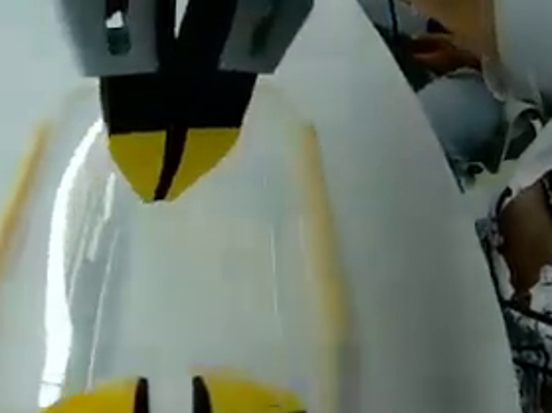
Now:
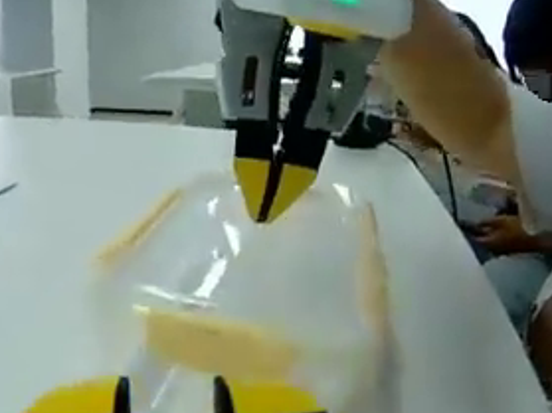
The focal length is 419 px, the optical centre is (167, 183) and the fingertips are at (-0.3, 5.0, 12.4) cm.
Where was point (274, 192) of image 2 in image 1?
[175, 167]
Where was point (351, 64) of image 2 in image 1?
out of view
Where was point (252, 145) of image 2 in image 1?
[134, 115]
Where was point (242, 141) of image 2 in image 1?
[117, 110]
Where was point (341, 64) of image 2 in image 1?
out of view
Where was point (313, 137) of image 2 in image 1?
[233, 80]
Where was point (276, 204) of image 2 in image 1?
[179, 178]
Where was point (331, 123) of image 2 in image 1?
[259, 55]
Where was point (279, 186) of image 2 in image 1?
[183, 158]
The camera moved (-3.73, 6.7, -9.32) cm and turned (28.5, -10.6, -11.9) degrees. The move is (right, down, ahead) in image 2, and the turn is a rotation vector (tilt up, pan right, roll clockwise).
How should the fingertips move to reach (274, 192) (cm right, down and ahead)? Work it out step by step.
Match in image 1: (175, 167)
Lens distortion: small
With the camera's turn undone = (175, 167) rotated by (-28.5, 10.6, 11.9) degrees = (240, 403)
Parallax in y = 403 - 192 = 211 px
Pixels from centre = 403 - 183 = 220 px
Depth = (focal length * move down - pixels from centre * move ahead) / parallax = (419 * 6.7 - 220 * (-9.32)) / 211 = (2807.3 - (-2050.4)) / 211 = 4857.7 / 211 = 23.0 cm
Right of the camera = (x - centre x) * depth / focal length = (274 - 167) * 23.0 / 419 = 5.9 cm
Down from the camera = (y - centre y) * depth / focal length = (192 - 183) * 23.0 / 419 = 0.5 cm
Offset = (right, down, depth) - fingertips = (5.9, 0.5, 23.0) - (-0.3, 5.0, 12.4) = (6.2, -4.5, 10.6) cm
Would closing now pinch that exact spot? no
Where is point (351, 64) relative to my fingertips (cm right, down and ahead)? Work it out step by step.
Match in image 1: out of view, so can't triangulate
Depth by eye ~ 18.4 cm
Right of the camera ~ 9.0 cm
Down from the camera ~ -5.8 cm
Offset = (right, down, depth) - fingertips = (9.0, -5.8, 18.4) - (-0.3, 5.0, 12.4) = (9.3, -10.8, 6.0) cm
Would closing now pinch that exact spot? no
